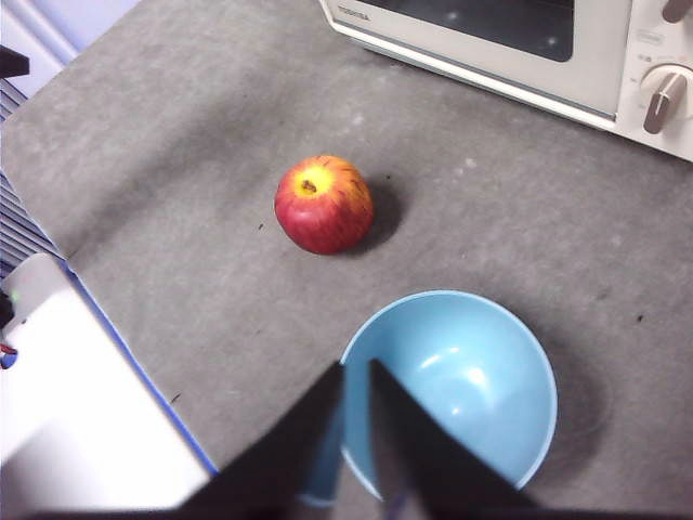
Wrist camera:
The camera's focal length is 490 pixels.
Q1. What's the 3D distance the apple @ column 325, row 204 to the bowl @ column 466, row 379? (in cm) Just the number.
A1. 15.4

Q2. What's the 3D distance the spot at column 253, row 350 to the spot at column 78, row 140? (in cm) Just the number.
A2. 41.0

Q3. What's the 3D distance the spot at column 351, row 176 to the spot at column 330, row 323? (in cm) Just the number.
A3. 11.2

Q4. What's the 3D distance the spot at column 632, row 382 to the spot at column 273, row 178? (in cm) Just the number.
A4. 33.4

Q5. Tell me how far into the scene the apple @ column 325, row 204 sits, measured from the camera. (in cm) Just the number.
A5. 35.1

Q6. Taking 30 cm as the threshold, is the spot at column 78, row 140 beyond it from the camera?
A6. Yes

